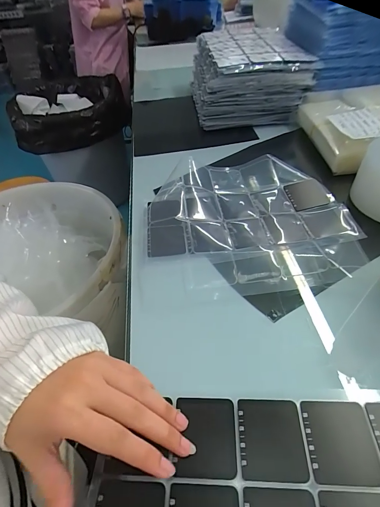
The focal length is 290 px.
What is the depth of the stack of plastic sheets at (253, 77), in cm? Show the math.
Edges: (193, 72), (316, 72)
Actual size ≈ 26.3 cm
Size in the image = 316 - 193 = 123 px
Depth = focal length × actual size / size in the image = 290 × 26.3 / 123 = 62.0 cm
